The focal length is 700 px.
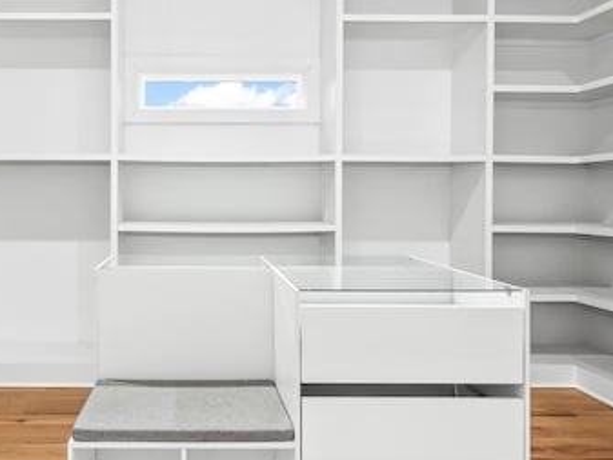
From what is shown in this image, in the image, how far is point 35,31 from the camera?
381 cm

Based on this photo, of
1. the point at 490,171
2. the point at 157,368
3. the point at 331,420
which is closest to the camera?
the point at 331,420

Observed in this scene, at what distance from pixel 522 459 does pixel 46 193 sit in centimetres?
307

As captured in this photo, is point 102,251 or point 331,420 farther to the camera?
point 102,251

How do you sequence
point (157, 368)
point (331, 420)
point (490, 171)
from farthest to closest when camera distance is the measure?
point (490, 171), point (157, 368), point (331, 420)

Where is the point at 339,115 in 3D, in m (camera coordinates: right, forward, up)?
(0.17, 3.75, 0.61)

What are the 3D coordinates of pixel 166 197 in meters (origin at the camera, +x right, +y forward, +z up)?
(-0.83, 4.09, 0.19)

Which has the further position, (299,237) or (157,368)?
(299,237)

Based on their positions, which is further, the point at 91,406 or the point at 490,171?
the point at 490,171

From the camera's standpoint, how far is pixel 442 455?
6.05 ft

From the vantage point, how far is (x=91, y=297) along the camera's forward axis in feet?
13.4

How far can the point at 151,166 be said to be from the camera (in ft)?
13.4

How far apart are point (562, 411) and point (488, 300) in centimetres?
202

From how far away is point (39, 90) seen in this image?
3937mm

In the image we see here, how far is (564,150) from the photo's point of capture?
175 inches

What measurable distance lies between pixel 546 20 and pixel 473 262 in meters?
1.34

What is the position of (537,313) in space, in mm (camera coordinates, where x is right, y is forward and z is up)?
(1365, 4452, -495)

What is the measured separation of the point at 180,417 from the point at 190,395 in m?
0.21

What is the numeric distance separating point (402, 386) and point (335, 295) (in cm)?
29

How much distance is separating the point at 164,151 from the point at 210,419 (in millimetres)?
2459

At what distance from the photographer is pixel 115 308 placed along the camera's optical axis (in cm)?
221

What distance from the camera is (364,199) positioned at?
427 cm

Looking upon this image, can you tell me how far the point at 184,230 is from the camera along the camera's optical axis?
375 centimetres
